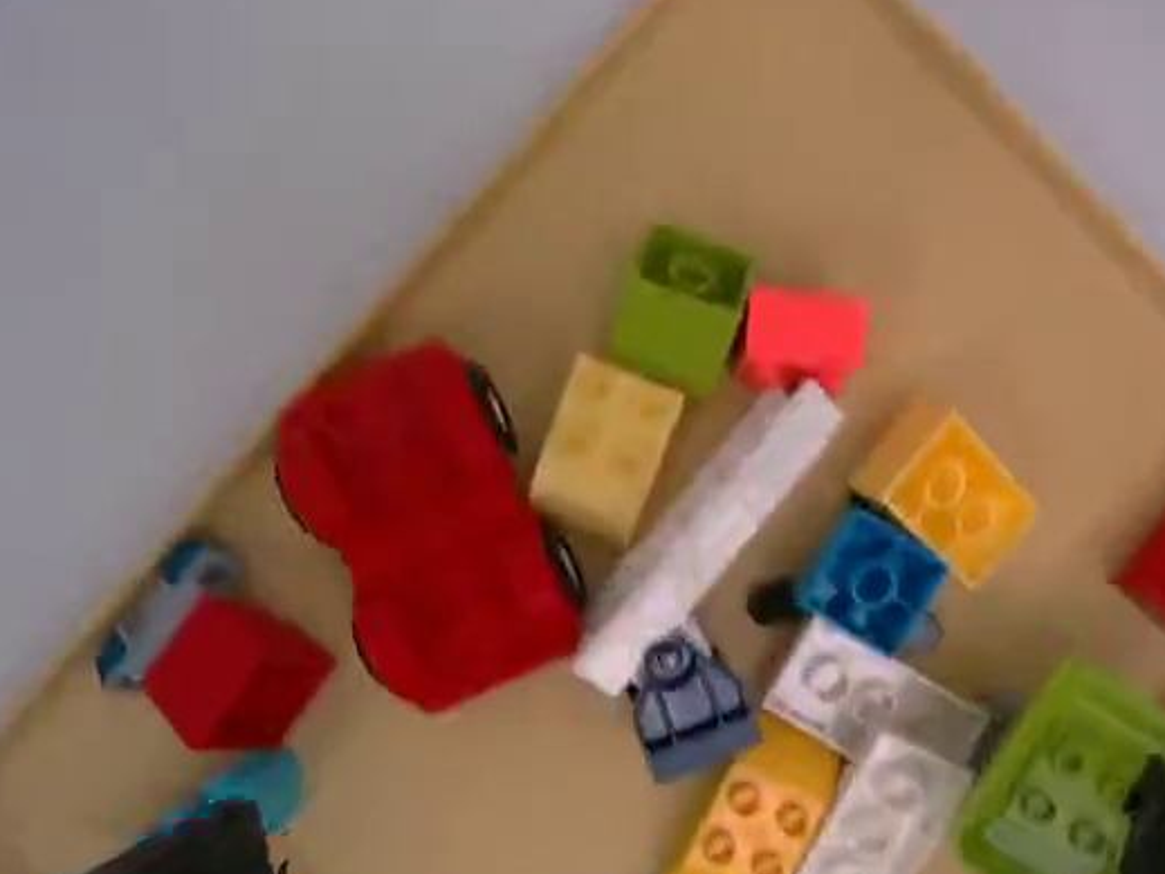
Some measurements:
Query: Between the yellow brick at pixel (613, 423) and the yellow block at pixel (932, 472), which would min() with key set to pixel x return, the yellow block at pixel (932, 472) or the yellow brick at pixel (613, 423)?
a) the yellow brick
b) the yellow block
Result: a)
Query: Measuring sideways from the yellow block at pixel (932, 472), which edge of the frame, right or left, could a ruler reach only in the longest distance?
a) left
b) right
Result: a)
